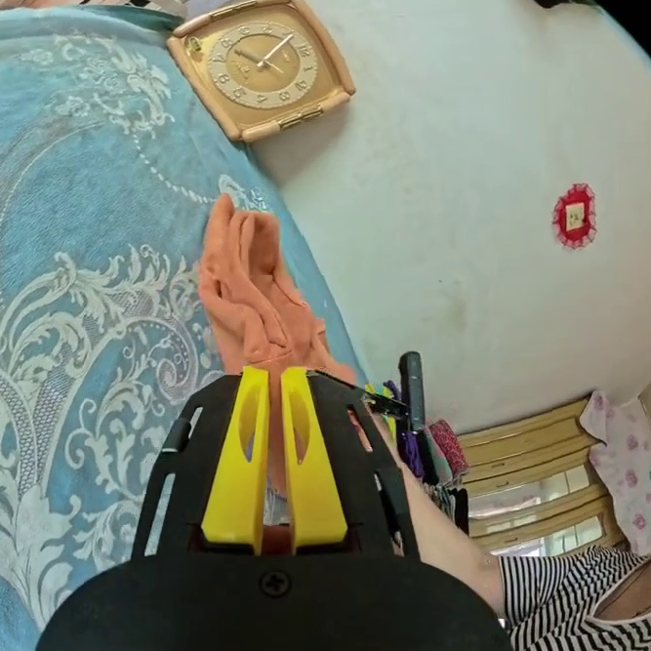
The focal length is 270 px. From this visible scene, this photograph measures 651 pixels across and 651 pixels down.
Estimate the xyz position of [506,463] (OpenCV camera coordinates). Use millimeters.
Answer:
(1535, 1018, 1837)

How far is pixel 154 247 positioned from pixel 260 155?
749 mm

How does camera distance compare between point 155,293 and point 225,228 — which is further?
point 225,228

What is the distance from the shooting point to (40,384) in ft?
0.424

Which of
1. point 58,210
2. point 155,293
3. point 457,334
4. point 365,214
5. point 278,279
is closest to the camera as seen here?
point 58,210

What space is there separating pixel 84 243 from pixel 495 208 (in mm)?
1282

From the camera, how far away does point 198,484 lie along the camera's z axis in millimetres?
61

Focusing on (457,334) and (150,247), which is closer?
(150,247)

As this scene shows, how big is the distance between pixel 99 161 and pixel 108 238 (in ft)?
0.386

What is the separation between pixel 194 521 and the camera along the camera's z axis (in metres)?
0.051

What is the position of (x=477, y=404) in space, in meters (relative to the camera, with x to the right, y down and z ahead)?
(1.188, 0.546, 1.913)

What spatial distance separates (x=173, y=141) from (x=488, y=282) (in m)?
1.327

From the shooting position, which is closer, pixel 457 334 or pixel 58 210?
pixel 58 210

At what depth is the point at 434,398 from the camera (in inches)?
72.46

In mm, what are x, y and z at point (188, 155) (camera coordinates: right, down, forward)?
(-243, -343, 446)

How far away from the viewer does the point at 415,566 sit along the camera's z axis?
0.044 m

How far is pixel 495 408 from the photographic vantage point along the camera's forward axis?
1.959 m

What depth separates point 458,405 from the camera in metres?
1.913

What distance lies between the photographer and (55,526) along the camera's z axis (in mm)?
93

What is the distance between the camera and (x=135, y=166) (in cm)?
29.7

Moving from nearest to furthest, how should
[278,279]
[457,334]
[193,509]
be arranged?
[193,509], [278,279], [457,334]

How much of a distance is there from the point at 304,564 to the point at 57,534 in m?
0.209

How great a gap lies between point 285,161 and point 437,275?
0.781 m
